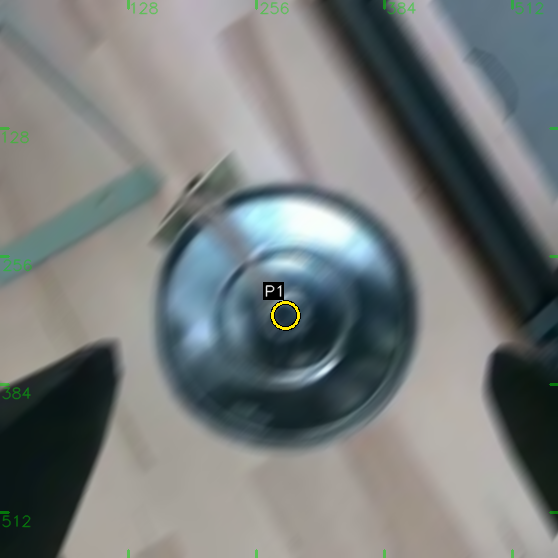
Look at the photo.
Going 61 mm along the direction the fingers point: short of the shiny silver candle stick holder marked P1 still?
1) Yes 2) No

2

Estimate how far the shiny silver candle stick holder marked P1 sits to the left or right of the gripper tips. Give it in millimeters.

left 3 mm

